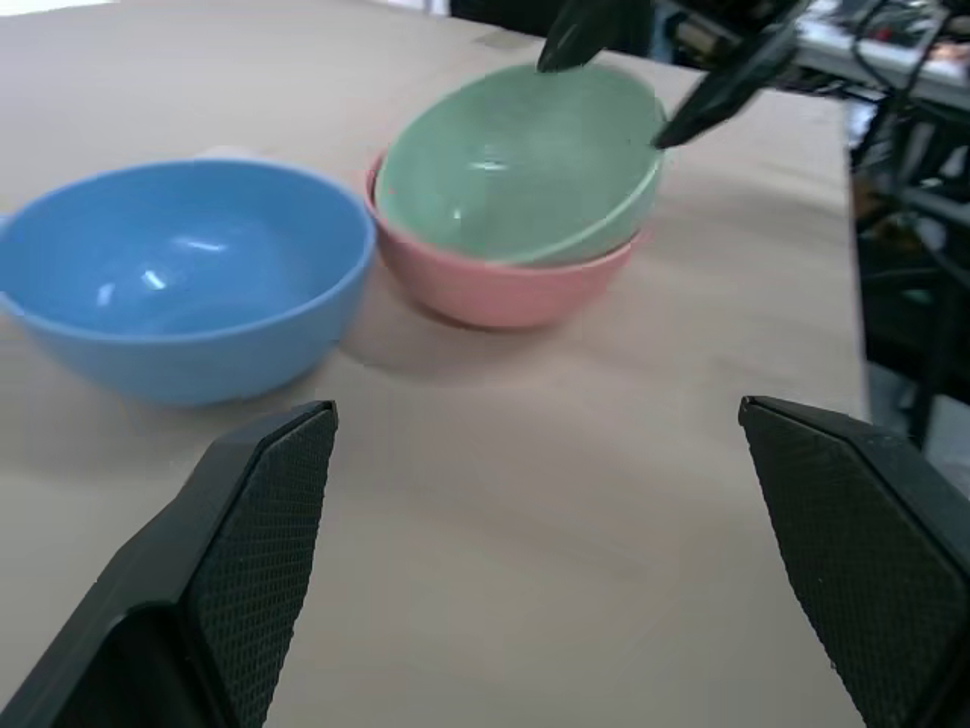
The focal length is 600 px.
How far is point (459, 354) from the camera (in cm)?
26.7
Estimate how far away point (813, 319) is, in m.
0.322
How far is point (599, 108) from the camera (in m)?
0.288
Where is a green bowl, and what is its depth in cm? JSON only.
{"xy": [531, 167], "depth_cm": 31.3}
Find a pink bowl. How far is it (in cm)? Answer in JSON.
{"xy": [473, 291], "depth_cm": 24.6}
